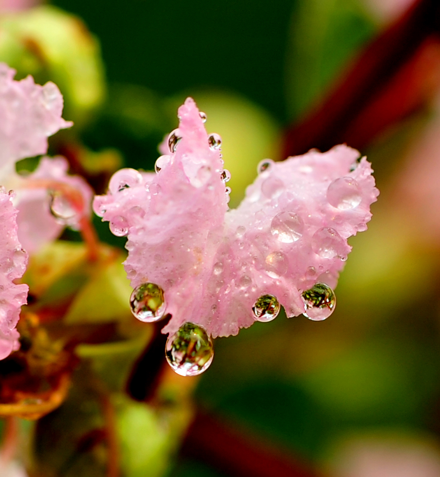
Could you tell me the width of the crepe myrtle blossom @ (236,241)?
=> 0.6 inches
Range to the tiny water bead @ (189,350)?
=> 2.5 inches
What's the camera depth reading for the crepe myrtle blossom @ (236,241)?
=> 2.6 inches
